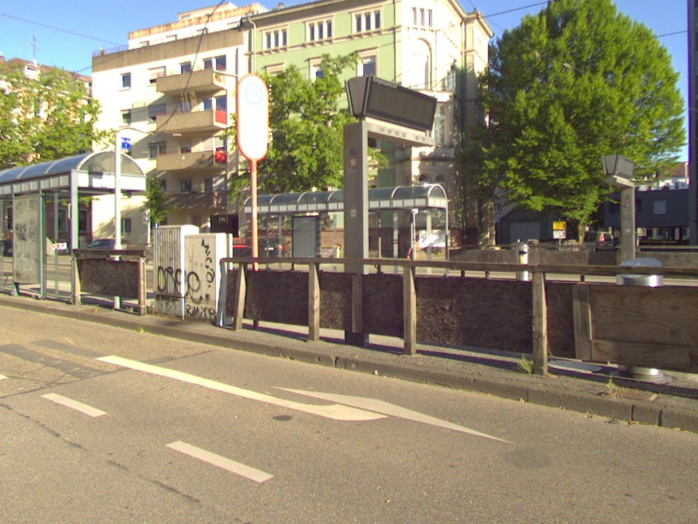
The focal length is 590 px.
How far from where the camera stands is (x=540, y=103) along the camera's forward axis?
2951 cm

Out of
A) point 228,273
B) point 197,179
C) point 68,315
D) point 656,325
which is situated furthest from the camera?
point 197,179

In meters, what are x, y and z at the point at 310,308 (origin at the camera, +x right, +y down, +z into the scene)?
(-0.48, 0.56, 7.40)

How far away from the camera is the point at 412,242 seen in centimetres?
2036

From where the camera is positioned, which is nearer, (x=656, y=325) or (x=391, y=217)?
(x=656, y=325)

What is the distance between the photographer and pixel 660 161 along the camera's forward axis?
33.0 metres

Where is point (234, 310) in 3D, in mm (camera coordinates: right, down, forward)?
(-1668, 679, 8557)

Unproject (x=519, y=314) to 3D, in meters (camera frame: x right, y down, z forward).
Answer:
(1.63, 0.48, 5.83)

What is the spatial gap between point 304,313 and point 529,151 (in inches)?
1037

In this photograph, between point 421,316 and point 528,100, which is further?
point 528,100

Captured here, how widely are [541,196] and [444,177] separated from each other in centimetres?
641

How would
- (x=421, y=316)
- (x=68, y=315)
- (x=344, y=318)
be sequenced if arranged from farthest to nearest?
(x=68, y=315) > (x=344, y=318) > (x=421, y=316)

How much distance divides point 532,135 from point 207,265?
77.7 feet

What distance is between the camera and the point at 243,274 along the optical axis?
830cm

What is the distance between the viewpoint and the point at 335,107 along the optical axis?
3346 cm

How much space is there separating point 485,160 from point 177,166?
21.4 meters

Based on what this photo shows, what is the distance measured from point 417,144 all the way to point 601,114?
23718 mm

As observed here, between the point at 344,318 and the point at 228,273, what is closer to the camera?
the point at 344,318

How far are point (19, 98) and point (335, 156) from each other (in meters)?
29.8

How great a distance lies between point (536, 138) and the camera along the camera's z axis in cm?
2916

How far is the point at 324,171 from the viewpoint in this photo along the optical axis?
29.7m

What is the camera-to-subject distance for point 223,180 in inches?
1615

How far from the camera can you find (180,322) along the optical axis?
29.8 ft
